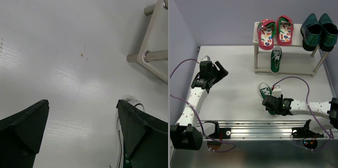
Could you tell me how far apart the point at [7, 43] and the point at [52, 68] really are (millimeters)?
96 mm
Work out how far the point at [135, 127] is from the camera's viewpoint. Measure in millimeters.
92 mm
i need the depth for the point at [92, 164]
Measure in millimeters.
395 mm
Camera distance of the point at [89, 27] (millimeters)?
355 mm
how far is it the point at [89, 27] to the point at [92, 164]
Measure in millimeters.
363 mm
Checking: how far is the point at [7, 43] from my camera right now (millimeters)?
277 mm
